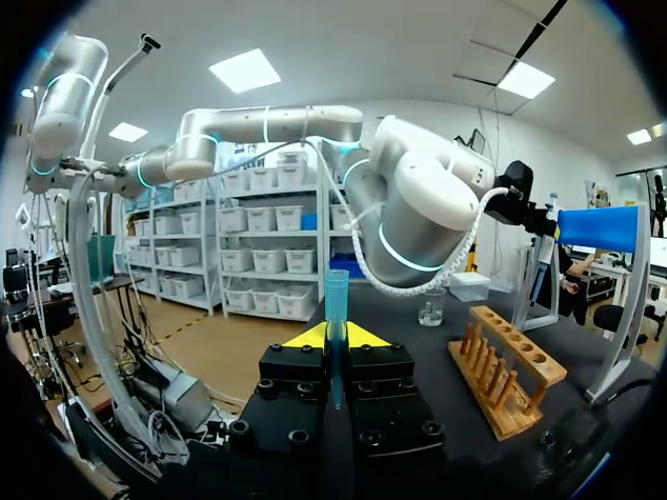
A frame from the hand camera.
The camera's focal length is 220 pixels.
- Tell me the distance from the camera to pixel x=300, y=79.
- 190 centimeters.
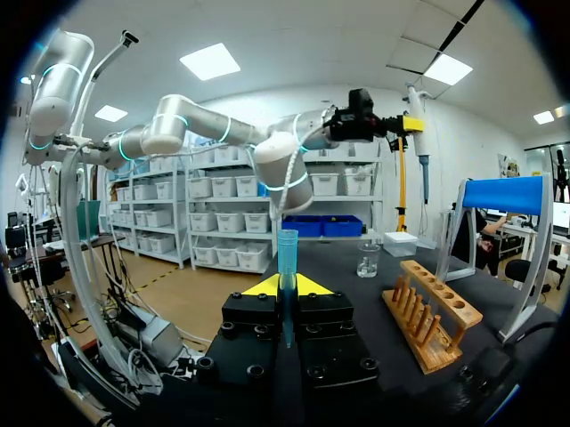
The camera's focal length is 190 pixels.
- Tell me the distance from the camera to the wooden test-tube rack seen at x=431, y=311.
- 24 centimeters.
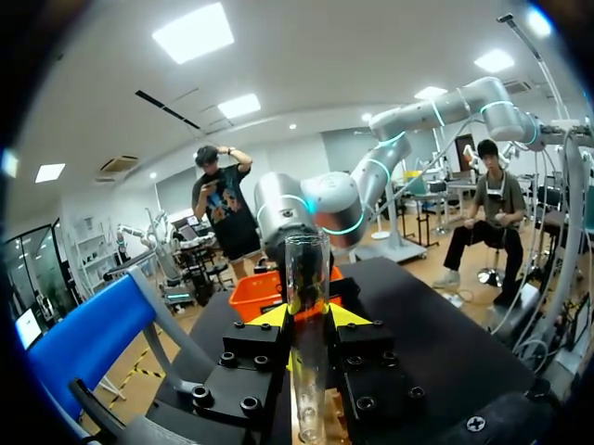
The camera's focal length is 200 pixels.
- Tell me the distance from the camera to pixel x=427, y=84.
- 230 centimeters.
